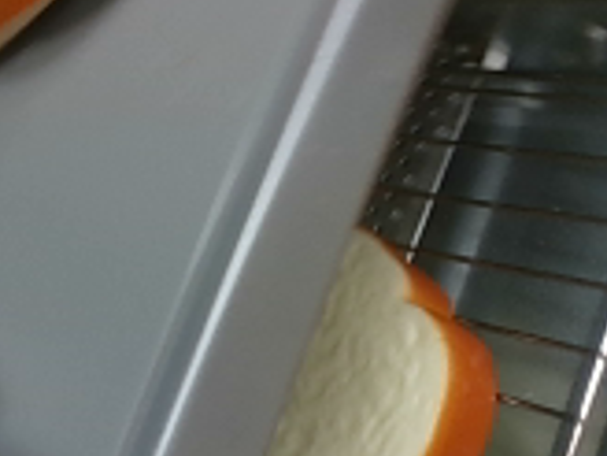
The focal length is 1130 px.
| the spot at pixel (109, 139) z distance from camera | 0.27 metres |
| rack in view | yes |
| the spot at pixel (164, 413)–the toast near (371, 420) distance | 0.09 metres |
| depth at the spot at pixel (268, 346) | 0.23 metres |
